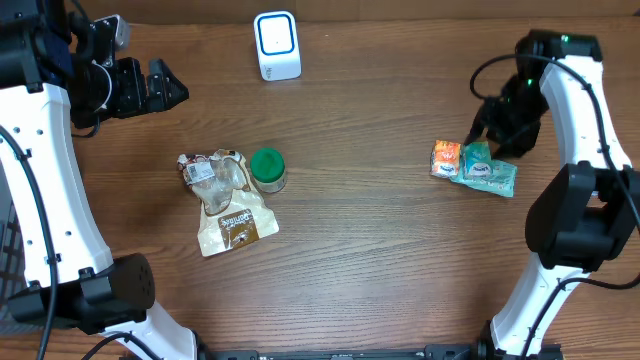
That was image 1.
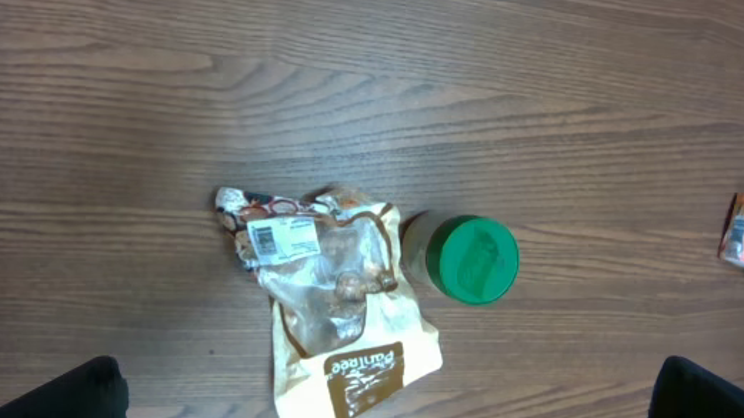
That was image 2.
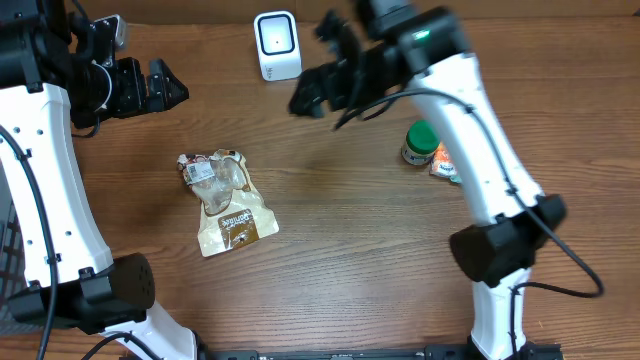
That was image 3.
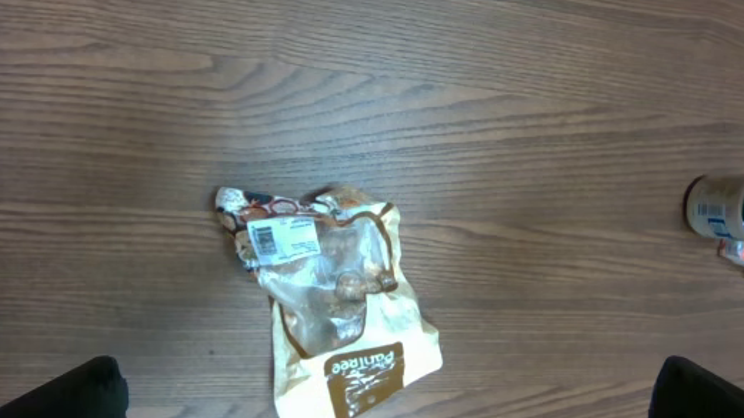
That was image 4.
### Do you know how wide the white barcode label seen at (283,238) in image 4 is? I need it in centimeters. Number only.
4.9

